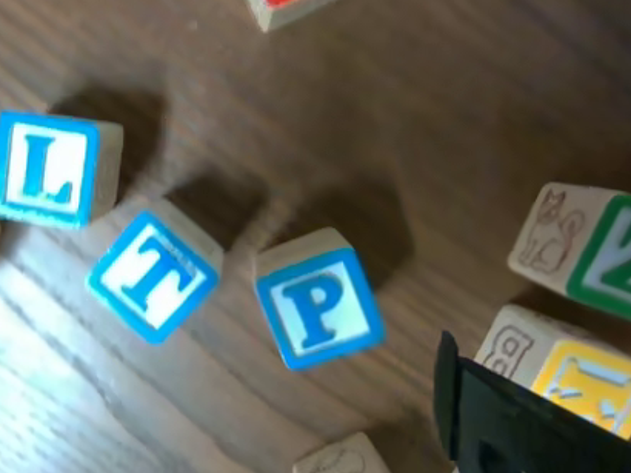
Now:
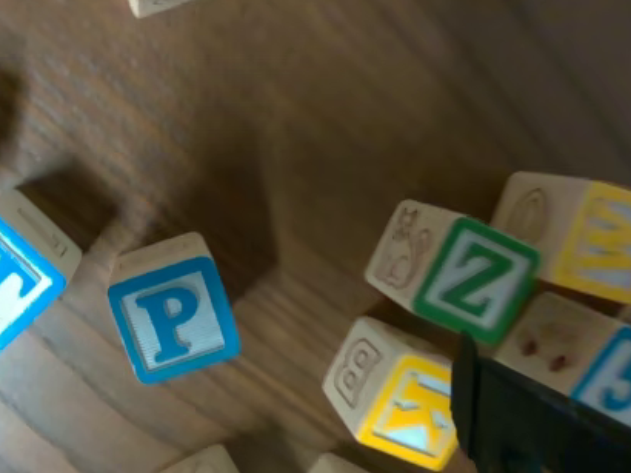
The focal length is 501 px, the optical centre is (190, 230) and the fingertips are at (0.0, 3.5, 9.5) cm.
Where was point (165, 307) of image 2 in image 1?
[310, 296]
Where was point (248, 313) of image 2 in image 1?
[386, 304]
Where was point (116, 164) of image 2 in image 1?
[251, 169]
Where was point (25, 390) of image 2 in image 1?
[177, 380]
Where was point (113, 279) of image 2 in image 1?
[258, 273]
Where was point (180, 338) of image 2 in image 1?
[325, 325]
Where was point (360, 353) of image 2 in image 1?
[509, 341]
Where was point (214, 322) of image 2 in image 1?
[358, 310]
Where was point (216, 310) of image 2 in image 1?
[359, 298]
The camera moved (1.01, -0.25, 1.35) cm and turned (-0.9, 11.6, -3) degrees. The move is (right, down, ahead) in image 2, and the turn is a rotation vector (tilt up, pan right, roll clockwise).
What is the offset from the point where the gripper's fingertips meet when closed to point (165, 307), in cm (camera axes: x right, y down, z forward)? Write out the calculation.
Same point in image 1: (310, 296)
Lens distortion: small
Without the rotation = (310, 296) rotated by (0.9, -11.6, 3) degrees = (203, 290)
Parallax in x = 203 - 165 = 38 px
Pixels from centre = 203 - 190 = 13 px
Depth = (focal length * move right - pixels from centre * move ahead) / parallax = (501 * 1.01 - 13 * 1.35) / 38 = (506.01 - 17.55) / 38 = 488.46 / 38 = 12.9 cm
Right of the camera = (x - centre x) * depth / focal length = (165 - 190) * 12.9 / 501 = -0.6 cm
Down from the camera = (y - centre y) * depth / focal length = (307 - 230) * 12.9 / 501 = 2.0 cm
Offset = (right, down, depth) - fingertips = (-0.6, 2.0, 12.9) - (0.0, 3.5, 9.5) = (-0.6, -1.5, 3.4) cm
Between the fingers? no
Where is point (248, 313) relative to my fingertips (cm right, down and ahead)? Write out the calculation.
Same point in image 1: (386, 304)
Lens distortion: small
Without the rotation = (386, 304) rotated by (0.9, -11.6, 3) degrees = (272, 299)
Parallax in x = 272 - 248 = 24 px
Pixels from centre = 272 - 190 = 82 px
Depth = (focal length * move right - pixels from centre * move ahead) / parallax = (501 * 1.01 - 82 * 1.35) / 24 = (506.01 - 110.7) / 24 = 395.31 / 24 = 16.5 cm
Right of the camera = (x - centre x) * depth / focal length = (248 - 190) * 16.5 / 501 = 1.9 cm
Down from the camera = (y - centre y) * depth / focal length = (313 - 230) * 16.5 / 501 = 2.7 cm
Offset = (right, down, depth) - fingertips = (1.9, 2.7, 16.5) - (0.0, 3.5, 9.5) = (1.9, -0.8, 7.0) cm
Between the fingers? no
